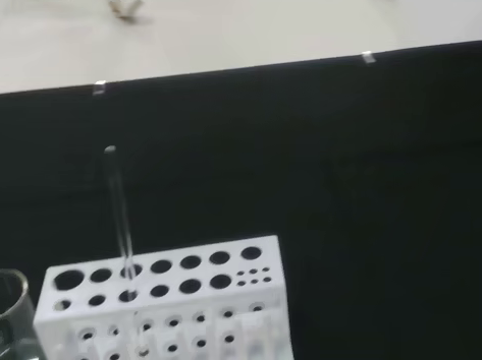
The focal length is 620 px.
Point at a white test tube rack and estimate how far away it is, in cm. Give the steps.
Location: (162, 299)
Edges: (34, 319), (285, 297)
Span in the image = sqrt((285 - 34)**2 + (319 - 297)**2) = 252 px
Physical span ~ 22.5 cm
Depth = focal length * physical span / span in the image = 620 * 22.5 / 252 = 55.4 cm
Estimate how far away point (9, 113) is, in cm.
105.2
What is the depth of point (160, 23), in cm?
288.9
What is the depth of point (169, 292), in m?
0.59
